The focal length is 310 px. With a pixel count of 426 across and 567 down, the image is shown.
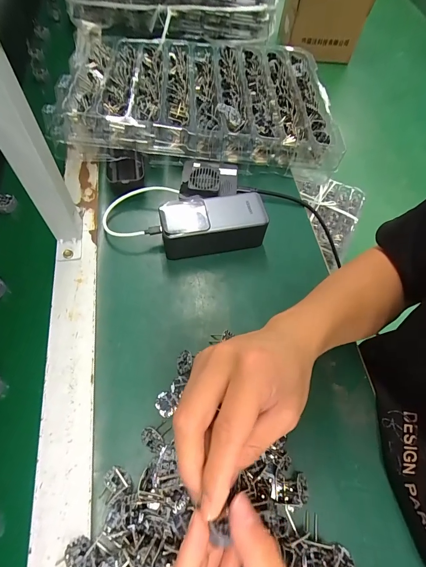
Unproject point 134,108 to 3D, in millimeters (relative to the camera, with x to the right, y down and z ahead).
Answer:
(-107, -240, 429)

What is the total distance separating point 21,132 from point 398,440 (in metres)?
0.439

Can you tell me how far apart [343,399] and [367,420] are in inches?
1.14

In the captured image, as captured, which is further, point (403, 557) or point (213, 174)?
point (213, 174)

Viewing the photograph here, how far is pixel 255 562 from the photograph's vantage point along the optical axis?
6.43 inches

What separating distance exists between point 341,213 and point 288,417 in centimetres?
95.6

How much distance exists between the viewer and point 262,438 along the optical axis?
19.5cm

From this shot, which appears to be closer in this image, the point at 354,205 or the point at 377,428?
the point at 377,428

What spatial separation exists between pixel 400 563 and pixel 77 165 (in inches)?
22.77

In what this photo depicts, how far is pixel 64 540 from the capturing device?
265 mm

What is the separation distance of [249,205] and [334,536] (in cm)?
34.6

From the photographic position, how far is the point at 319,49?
191.3cm

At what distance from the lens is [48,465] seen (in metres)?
0.290

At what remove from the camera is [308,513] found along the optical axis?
28.8 cm

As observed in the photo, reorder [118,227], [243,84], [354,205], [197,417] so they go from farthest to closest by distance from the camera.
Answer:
[354,205]
[243,84]
[118,227]
[197,417]

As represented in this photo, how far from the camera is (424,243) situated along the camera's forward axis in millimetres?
299

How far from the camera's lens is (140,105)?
439 mm

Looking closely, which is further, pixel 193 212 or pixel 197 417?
pixel 193 212

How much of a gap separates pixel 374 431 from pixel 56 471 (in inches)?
12.38

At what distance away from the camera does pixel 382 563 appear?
0.898ft

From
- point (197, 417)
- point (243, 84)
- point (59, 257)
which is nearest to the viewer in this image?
point (197, 417)

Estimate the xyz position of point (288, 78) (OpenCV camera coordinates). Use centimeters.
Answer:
(12.7, -34.5, 52.6)

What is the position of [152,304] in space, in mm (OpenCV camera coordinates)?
(-73, 26, 380)
